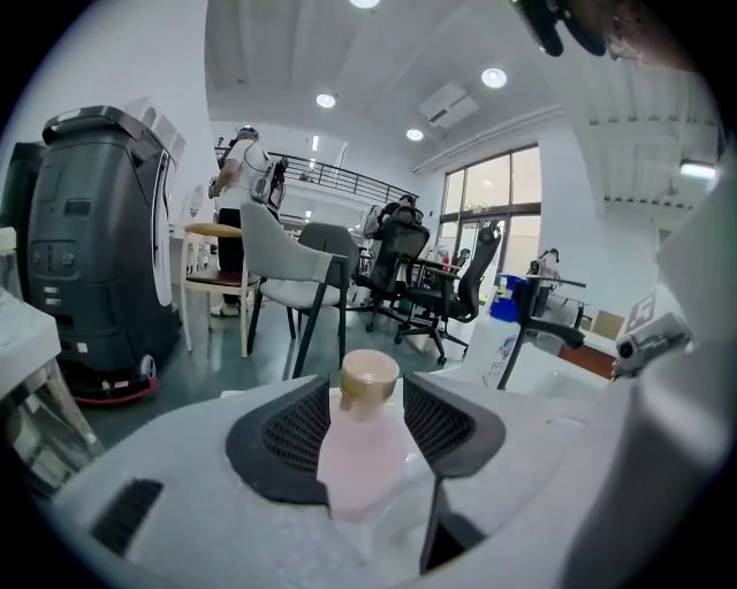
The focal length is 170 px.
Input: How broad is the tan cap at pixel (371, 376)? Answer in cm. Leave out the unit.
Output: 2.9
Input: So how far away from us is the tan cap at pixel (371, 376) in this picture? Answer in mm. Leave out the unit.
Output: 84
